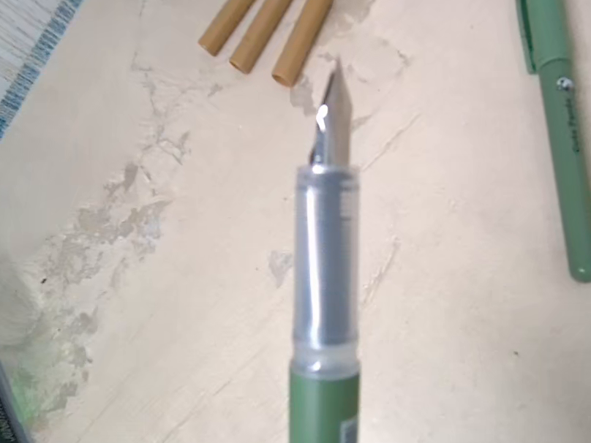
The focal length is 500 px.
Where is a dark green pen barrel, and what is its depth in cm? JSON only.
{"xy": [559, 89], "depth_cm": 18.6}
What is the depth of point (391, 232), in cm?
21.8
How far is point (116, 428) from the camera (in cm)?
27.2
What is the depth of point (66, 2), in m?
0.530
